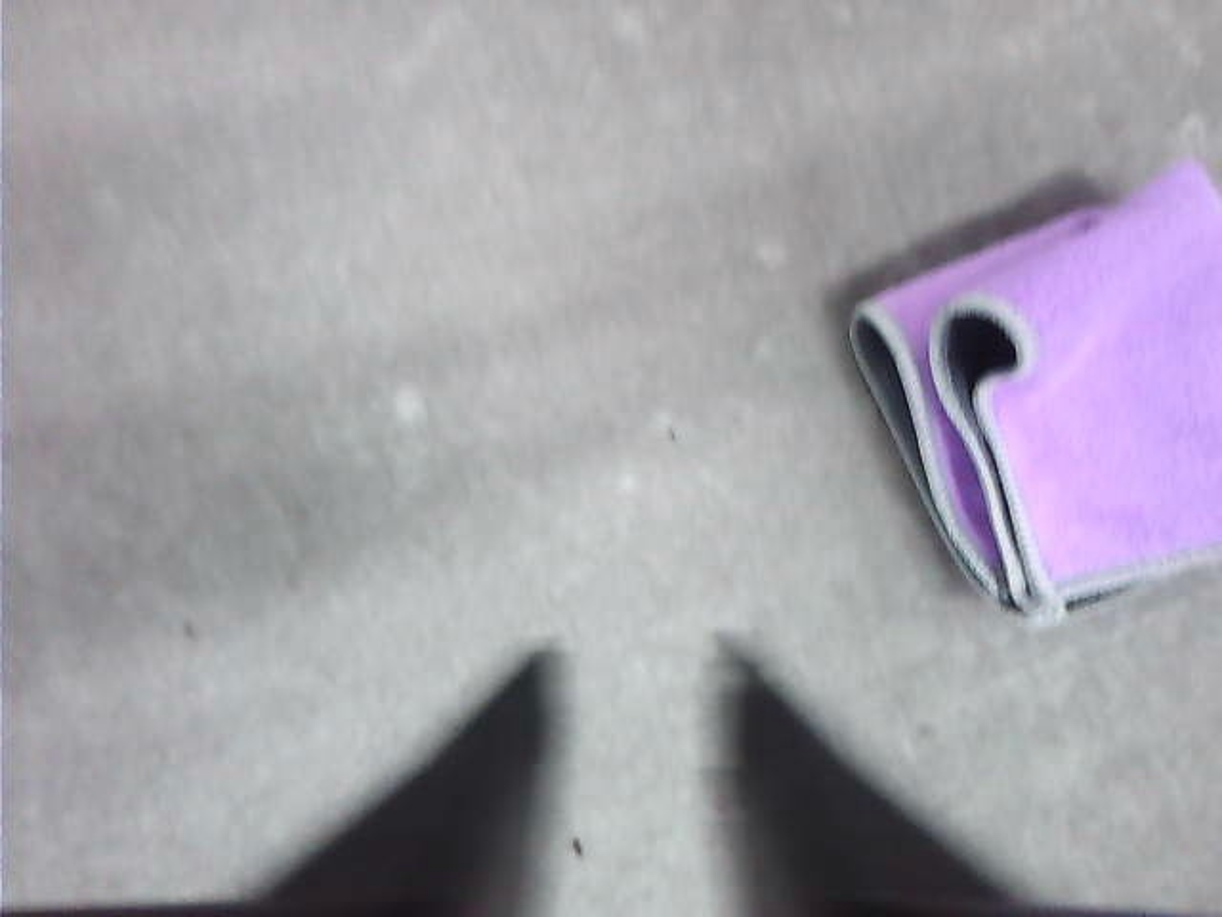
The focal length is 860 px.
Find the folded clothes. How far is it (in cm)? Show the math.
Position in the image: (1070, 430)
Endpoints: (1019, 234), (1162, 576)
Size in the image = √((1162 - 1019)² + (576 - 234)²) = 371 px
Actual size ≈ 12.3 cm
Depth = focal length · actual size / size in the image = 860 · 12.3 / 371 = 28.5 cm
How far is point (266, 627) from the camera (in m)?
0.246
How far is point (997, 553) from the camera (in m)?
0.275
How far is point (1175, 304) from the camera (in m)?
0.299
